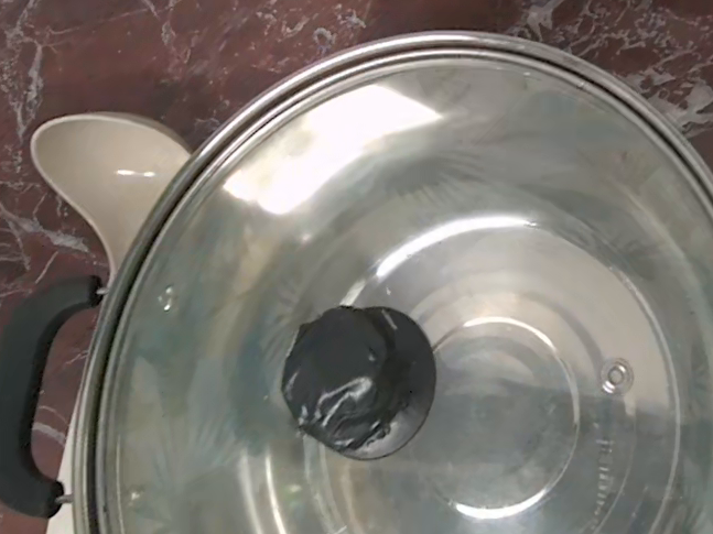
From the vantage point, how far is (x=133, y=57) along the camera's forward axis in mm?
532

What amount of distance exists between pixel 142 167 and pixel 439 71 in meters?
0.227

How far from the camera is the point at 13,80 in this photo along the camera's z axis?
22.61 inches

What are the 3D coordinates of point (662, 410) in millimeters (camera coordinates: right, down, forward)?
(141, 62, 325)

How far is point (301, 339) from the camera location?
9.53 inches

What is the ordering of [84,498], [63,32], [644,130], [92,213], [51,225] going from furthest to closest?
[63,32], [51,225], [92,213], [84,498], [644,130]

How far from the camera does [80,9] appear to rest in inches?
22.27

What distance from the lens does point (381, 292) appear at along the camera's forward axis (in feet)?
1.313

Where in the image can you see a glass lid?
(516, 191)

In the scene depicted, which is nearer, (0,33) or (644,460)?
(644,460)

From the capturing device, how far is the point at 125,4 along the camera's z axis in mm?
549

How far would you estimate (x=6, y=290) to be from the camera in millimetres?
528

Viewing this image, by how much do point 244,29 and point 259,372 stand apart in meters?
0.222

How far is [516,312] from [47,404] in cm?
28.4

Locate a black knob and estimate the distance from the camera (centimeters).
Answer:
(362, 383), 22.6 centimeters

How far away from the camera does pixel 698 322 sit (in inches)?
10.21

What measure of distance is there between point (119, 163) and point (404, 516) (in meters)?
0.246

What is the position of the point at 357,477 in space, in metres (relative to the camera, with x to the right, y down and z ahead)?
(0.005, 0.097, 0.390)

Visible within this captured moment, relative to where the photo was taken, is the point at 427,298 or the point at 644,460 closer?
the point at 644,460
